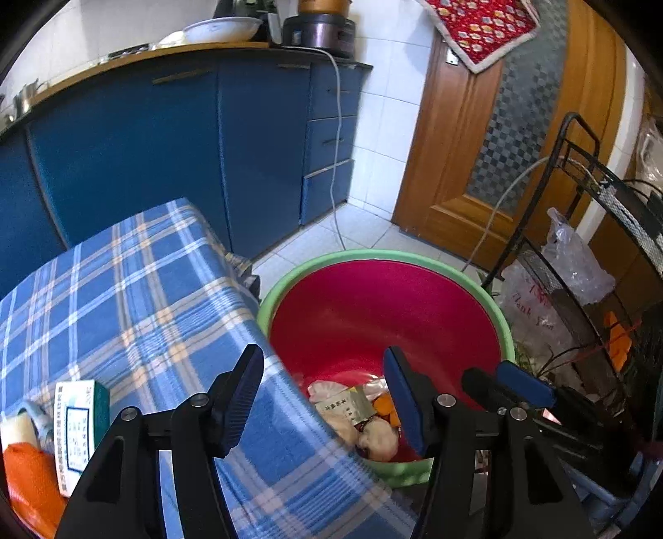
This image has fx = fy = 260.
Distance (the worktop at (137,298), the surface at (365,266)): 0.252 m
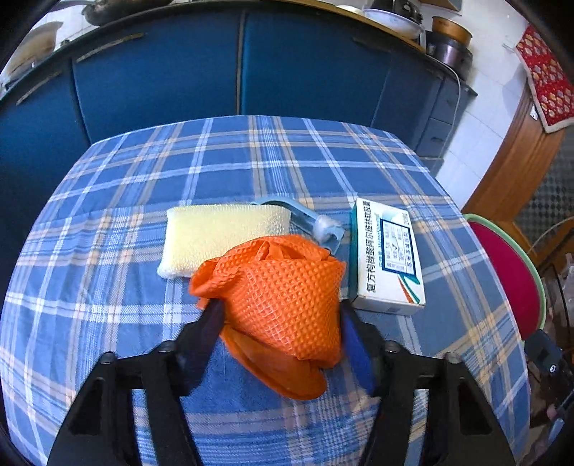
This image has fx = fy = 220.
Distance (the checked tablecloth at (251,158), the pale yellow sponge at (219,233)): 0.129 m
